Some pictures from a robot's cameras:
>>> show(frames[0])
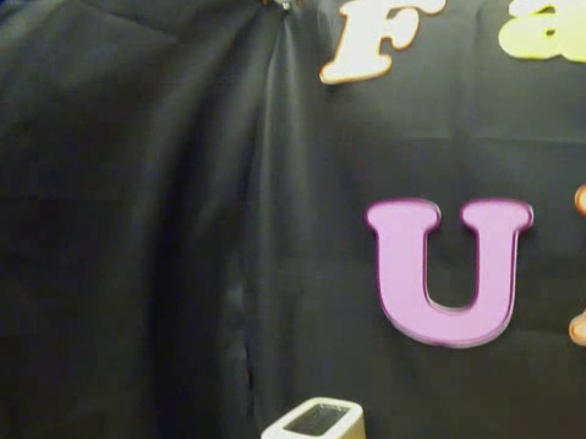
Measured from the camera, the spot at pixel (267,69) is 94 centimetres away.
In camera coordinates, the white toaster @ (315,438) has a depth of 51 centimetres.
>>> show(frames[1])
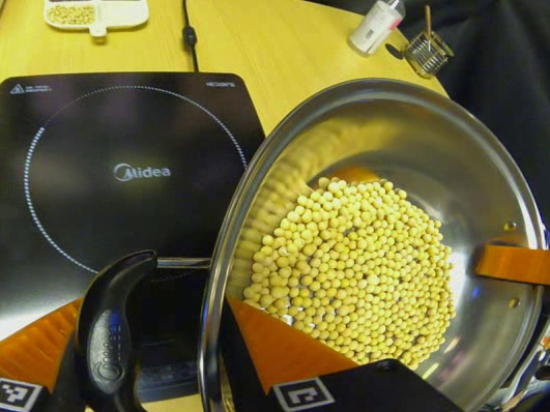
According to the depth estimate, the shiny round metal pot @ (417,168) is 24 centimetres from the camera.
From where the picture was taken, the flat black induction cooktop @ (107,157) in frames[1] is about 24 centimetres away.
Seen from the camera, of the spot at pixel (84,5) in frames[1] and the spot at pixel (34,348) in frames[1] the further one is the spot at pixel (84,5) in frames[1].
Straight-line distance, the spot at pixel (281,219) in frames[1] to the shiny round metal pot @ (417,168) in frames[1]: 12 centimetres.
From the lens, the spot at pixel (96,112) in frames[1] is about 25 centimetres away.
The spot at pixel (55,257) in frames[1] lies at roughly 20 centimetres from the camera.
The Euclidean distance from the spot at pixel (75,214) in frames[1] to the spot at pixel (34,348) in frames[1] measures 16 centimetres.
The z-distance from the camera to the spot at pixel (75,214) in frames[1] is 22 centimetres.
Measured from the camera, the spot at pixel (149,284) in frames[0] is 65 centimetres away.
